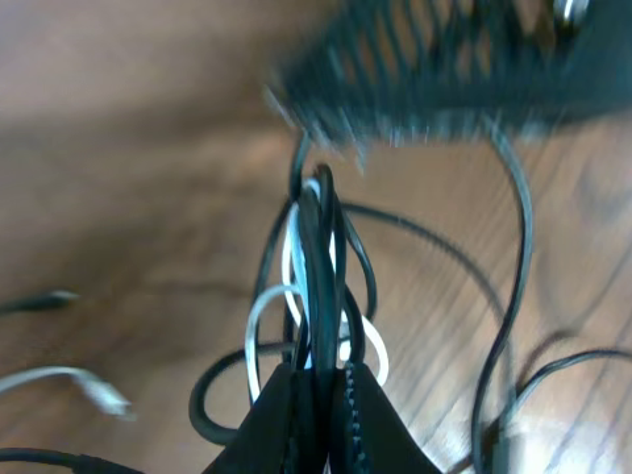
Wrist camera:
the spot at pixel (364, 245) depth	27.4 cm
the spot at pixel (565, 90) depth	7.9 cm
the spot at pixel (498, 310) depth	26.9 cm
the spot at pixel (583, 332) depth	26.9 cm
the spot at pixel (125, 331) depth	24.5 cm
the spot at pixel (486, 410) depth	24.8 cm
